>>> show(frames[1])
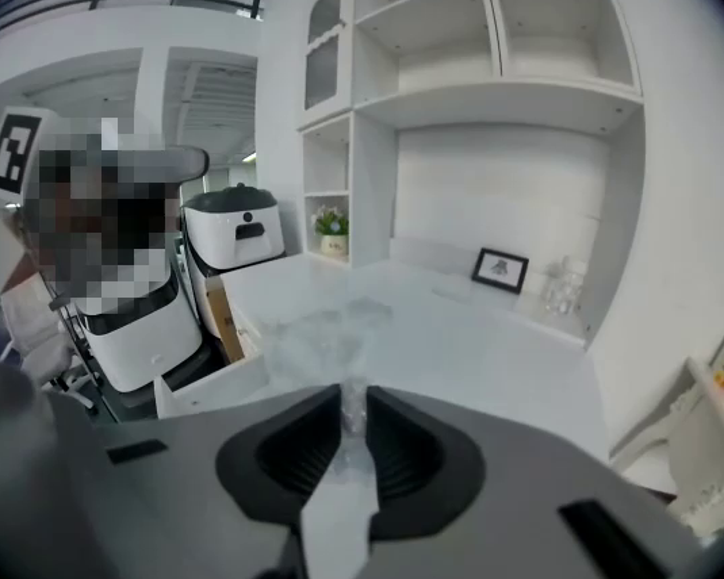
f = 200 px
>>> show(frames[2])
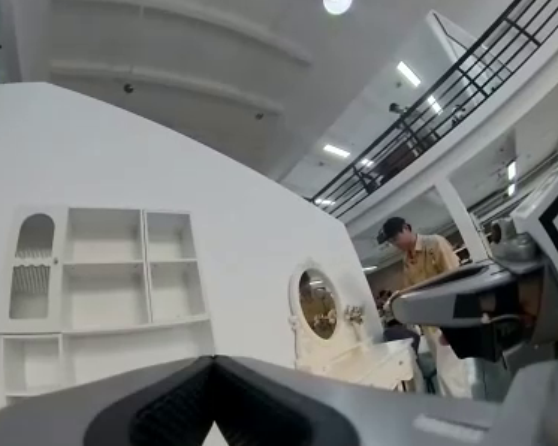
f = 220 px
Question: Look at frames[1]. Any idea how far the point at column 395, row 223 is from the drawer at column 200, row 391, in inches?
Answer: approx. 32.0 inches

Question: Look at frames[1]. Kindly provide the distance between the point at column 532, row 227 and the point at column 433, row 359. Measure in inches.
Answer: approx. 20.2 inches

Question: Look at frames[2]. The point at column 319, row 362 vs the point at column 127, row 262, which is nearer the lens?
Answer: the point at column 127, row 262

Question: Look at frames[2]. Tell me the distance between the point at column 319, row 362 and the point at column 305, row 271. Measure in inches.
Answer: approx. 28.5 inches

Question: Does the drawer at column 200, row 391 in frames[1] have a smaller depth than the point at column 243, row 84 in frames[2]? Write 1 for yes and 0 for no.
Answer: 1

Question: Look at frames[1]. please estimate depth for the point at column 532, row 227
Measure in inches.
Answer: approx. 19.2 inches

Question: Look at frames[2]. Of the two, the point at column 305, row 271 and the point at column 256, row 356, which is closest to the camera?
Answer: the point at column 256, row 356

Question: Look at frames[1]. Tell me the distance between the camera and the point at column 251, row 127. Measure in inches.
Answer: approx. 121.4 inches

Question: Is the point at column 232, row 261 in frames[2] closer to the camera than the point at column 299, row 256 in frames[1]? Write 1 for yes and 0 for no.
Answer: 0

